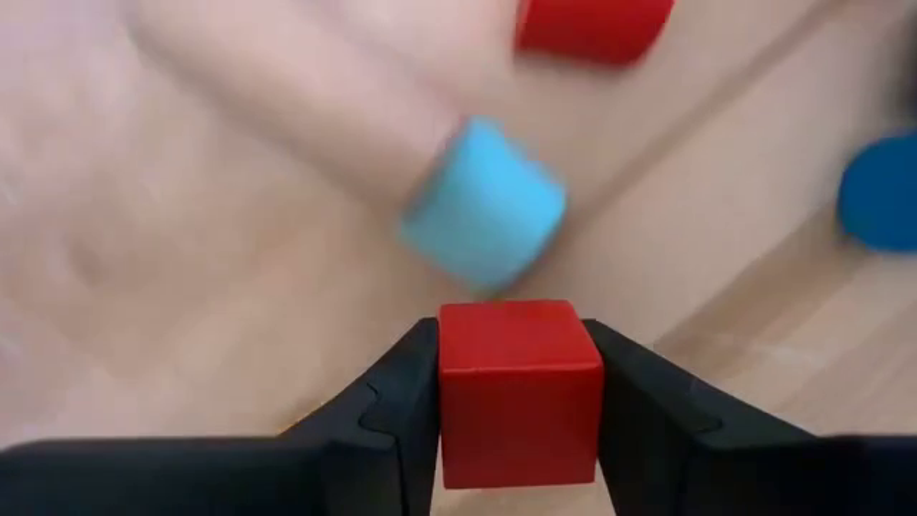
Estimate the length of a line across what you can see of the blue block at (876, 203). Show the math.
Actual span ≈ 2.9 cm
Opposite edges: (876, 141), (876, 250)
Span in the image = 250 - 141 = 109 px
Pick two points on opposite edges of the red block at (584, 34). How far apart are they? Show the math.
Actual span ≈ 3.1 cm
Opposite edges: (516, 34), (659, 34)
Span in the image = 659 - 516 = 143 px
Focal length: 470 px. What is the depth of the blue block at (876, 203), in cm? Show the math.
Depth = focal length · actual span / span in the image = 470 · 2.9 / 109 = 12.5 cm
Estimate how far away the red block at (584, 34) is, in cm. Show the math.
Depth = focal length · actual span / span in the image = 470 · 3.1 / 143 = 10.2 cm
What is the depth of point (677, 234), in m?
0.128
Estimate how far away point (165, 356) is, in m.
0.126
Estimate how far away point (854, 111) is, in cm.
12.3
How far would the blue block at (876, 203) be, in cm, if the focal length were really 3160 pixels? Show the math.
Depth = focal length · actual span / span in the image = 3160 · 2.9 / 109 = 84.1 cm
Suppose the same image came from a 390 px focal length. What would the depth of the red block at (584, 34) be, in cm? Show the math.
Depth = focal length · actual span / span in the image = 390 · 3.1 / 143 = 8.5 cm
